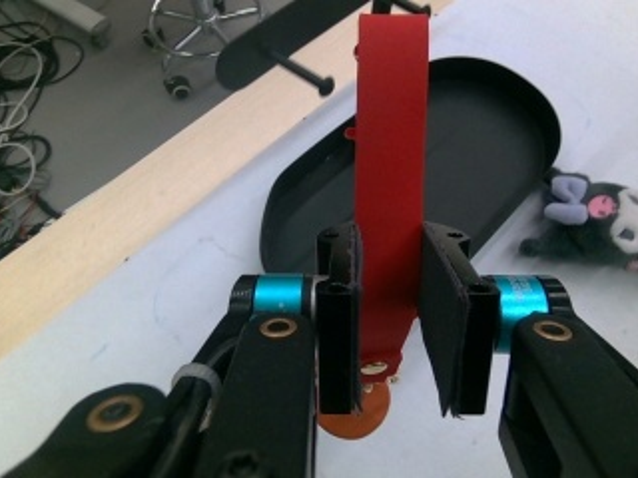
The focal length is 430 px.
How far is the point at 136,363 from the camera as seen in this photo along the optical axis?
0.319m

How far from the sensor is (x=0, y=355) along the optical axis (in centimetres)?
34.4

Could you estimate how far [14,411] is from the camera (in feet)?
1.014

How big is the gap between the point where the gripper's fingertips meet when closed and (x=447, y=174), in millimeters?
290

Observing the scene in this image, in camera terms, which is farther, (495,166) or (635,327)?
(495,166)

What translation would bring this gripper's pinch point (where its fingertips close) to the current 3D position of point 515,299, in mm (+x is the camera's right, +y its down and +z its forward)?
(19, 4, -35)

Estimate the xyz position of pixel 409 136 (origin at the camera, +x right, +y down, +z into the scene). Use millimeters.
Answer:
(22, -25, 102)

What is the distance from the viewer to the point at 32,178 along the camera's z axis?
3.838 ft

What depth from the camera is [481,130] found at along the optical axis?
1.304 feet

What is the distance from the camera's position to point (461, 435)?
0.950 ft

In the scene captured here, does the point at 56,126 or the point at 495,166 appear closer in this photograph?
the point at 495,166

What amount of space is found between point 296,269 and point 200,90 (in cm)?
111.2

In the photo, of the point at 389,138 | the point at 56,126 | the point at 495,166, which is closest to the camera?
the point at 389,138

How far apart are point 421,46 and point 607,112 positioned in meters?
0.407

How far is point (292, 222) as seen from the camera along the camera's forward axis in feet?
1.182

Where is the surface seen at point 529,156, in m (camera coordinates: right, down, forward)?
(0.193, -0.076, 0.384)

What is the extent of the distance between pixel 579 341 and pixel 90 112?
144.4cm

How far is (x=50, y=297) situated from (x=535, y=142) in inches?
17.39

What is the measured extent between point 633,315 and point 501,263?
0.107 meters

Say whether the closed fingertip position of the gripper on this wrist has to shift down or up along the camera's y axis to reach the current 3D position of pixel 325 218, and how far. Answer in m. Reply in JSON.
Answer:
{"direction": "up", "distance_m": 0.025}

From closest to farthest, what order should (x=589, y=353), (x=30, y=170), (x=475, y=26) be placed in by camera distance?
1. (x=589, y=353)
2. (x=475, y=26)
3. (x=30, y=170)

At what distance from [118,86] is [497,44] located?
1190 millimetres

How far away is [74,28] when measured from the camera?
140.8 cm

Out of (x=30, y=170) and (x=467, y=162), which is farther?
(x=30, y=170)

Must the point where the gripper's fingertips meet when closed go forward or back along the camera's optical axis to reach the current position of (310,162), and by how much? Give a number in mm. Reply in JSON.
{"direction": "forward", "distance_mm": 253}

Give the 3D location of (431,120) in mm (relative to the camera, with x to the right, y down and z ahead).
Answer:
(107, -112, 404)

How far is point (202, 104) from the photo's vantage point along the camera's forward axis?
127.8 centimetres
